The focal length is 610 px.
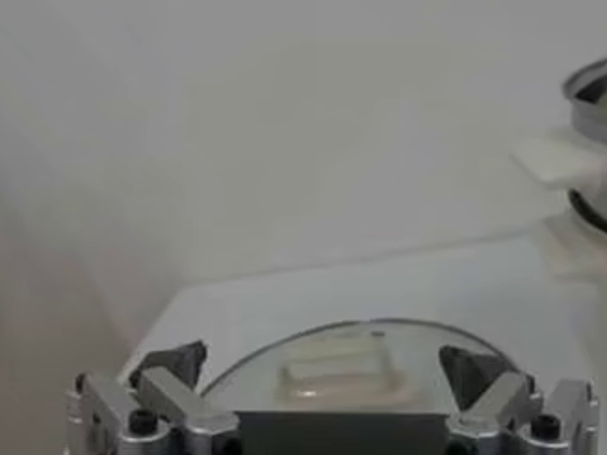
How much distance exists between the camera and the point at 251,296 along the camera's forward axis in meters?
0.722

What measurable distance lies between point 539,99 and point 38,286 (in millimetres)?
691

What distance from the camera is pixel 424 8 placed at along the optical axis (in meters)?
0.632

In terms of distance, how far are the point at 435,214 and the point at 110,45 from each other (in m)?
0.427

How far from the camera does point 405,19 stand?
63.9 centimetres

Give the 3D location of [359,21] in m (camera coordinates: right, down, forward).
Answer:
(0.060, -0.221, 0.648)

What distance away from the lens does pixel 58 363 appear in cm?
89.8

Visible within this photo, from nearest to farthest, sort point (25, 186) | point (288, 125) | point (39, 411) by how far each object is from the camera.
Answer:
point (288, 125) < point (25, 186) < point (39, 411)

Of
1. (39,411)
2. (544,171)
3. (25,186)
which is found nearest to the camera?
(544,171)

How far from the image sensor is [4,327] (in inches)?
35.01

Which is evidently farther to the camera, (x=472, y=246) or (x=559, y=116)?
(x=472, y=246)

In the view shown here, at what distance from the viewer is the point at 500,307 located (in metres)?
0.584

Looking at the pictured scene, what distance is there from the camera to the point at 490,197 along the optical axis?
0.697 m

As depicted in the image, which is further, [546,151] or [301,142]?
[301,142]

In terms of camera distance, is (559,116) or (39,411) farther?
(39,411)

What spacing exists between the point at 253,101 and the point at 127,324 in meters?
0.368

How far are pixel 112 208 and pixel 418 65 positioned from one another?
420mm

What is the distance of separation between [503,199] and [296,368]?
34.3 cm

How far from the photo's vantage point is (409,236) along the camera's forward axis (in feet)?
2.399

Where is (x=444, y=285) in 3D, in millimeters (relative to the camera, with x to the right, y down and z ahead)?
(148, 60, 644)

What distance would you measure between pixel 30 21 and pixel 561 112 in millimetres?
613

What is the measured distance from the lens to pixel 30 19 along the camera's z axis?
2.314 feet

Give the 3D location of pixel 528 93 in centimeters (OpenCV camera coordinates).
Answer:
(24.1, -14.3, 64.7)
